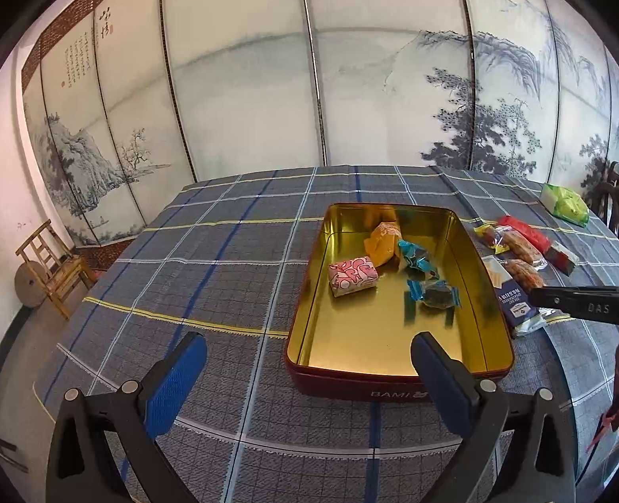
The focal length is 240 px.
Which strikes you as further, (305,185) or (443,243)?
(305,185)

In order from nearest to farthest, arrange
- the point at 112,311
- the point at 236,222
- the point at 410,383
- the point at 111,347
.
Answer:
the point at 410,383 → the point at 111,347 → the point at 112,311 → the point at 236,222

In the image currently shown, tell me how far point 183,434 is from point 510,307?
342 millimetres

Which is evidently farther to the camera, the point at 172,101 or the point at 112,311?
the point at 172,101

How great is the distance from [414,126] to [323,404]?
76.7 centimetres

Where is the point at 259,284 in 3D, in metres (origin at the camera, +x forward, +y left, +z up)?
(0.290, 0.061, -0.039)

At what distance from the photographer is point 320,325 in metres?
0.231

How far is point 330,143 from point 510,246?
607mm

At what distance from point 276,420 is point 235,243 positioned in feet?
0.893

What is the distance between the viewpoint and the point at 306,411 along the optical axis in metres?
0.164

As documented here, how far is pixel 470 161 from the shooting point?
0.659 metres

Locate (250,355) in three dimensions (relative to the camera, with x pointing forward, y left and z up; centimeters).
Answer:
(21.1, 5.6, -9.7)

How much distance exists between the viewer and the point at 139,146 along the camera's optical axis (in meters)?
0.804

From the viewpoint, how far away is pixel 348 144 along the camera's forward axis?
72.1 cm

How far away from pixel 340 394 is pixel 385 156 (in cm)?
73.4

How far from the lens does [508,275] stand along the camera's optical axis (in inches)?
8.84

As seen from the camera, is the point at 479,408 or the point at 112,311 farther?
the point at 112,311

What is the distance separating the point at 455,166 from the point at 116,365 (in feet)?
3.166

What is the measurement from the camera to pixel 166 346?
22.2 centimetres

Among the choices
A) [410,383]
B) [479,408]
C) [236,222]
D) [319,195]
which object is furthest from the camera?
[319,195]

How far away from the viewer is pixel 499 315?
154mm

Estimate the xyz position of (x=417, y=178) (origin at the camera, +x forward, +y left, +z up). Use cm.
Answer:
(51.7, -25.2, 17.5)

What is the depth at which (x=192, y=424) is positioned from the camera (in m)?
0.153
